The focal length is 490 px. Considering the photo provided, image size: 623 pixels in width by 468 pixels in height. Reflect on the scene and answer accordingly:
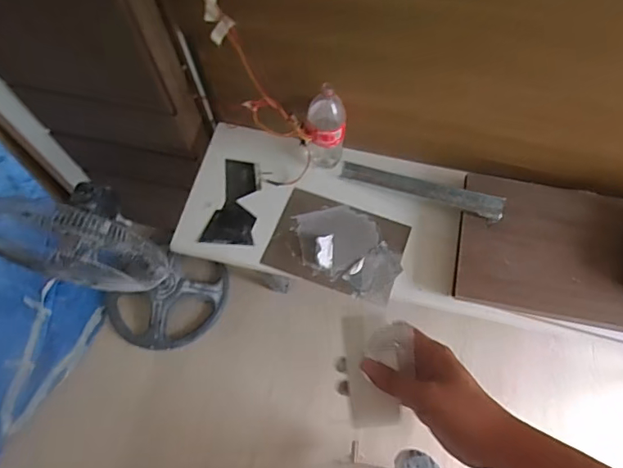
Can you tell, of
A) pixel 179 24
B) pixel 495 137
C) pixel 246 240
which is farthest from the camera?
pixel 495 137

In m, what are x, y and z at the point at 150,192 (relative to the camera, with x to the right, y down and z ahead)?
(-0.649, -0.170, 2.017)

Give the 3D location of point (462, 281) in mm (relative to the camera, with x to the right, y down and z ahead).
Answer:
(377, 118, 1198)

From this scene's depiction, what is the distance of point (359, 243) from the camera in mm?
1281

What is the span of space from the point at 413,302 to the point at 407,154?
0.490m

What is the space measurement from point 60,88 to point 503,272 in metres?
1.264

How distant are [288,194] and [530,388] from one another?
126.5 cm

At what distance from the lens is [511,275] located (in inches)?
47.70

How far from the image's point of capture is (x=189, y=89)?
50.98 inches

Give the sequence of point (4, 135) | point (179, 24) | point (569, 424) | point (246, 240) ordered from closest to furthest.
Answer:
point (179, 24)
point (246, 240)
point (4, 135)
point (569, 424)

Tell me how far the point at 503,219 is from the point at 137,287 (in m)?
1.012

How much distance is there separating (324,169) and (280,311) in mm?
747

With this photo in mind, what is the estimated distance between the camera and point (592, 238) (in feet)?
3.859

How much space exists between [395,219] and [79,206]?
829mm

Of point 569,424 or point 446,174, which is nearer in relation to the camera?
point 446,174

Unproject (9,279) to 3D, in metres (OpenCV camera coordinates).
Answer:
(-1.195, 0.178, 2.020)

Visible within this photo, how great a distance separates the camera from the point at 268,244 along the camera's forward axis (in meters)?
1.274

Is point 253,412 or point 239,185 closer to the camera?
point 239,185

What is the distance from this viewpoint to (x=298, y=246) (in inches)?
50.16

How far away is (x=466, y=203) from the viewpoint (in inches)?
49.24

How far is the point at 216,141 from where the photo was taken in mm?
1355

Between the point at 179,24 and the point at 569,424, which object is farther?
the point at 569,424

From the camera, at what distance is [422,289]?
3.984 ft
